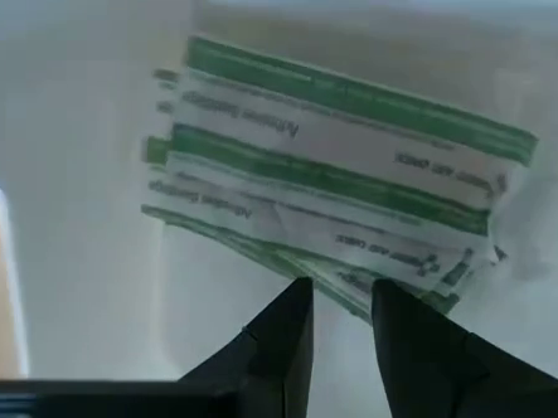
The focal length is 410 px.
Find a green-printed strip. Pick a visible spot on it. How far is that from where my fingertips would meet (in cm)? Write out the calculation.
Where the fingertips would meet: pixel (349, 301), depth ~ 11.0 cm
Green-printed strip: pixel (365, 101), depth ~ 10.8 cm
Ahead = object depth - fingertip depth = 10.8 - 11.0 = -0.2 cm
Right of the fingertips ~ 0.4 cm
Down from the fingertips ~ -5.3 cm
Total distance = sqrt(ahead**2 + right**2 + down**2) = sqrt((-0.2)**2 + 0.4**2 + (-5.3)**2) = 5.3 cm
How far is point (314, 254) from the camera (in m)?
0.119
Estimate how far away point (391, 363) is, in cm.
8.8
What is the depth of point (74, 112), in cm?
12.8
